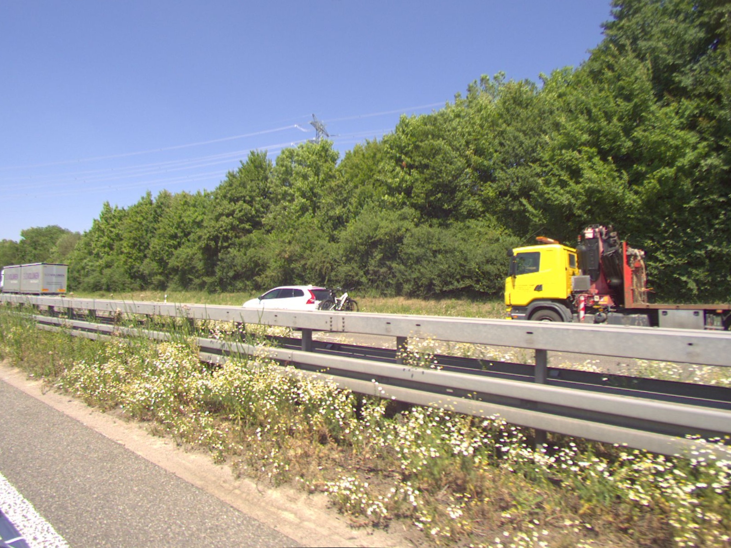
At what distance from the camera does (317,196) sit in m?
43.4

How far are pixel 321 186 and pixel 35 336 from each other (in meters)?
39.0

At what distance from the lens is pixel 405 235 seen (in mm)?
30550

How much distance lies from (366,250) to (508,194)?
10527mm

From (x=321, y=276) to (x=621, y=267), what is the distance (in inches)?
983

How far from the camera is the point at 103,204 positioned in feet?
217

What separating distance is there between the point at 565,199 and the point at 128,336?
2088 cm

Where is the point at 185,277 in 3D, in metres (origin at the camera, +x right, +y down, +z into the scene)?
(-20.00, 0.36, 49.61)

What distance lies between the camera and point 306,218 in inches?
1656

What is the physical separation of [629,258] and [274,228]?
143 ft

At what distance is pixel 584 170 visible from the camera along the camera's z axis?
24.4m

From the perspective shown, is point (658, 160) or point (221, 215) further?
point (221, 215)

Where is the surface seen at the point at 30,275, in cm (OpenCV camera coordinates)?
(-3814, 14, 4983)

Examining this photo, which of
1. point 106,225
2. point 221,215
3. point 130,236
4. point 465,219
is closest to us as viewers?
point 465,219

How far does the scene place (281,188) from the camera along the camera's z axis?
50189 millimetres

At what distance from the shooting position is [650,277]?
1318 centimetres

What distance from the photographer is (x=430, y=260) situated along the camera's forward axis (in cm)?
2963

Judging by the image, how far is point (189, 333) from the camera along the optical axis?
7.82 meters

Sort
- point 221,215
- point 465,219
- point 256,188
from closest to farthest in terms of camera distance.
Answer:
point 465,219
point 221,215
point 256,188

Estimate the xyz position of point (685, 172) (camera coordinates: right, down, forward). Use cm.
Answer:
(1392, -429, 2073)

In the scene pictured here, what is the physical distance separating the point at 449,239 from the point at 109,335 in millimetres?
23348

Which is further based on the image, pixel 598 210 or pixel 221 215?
pixel 221 215
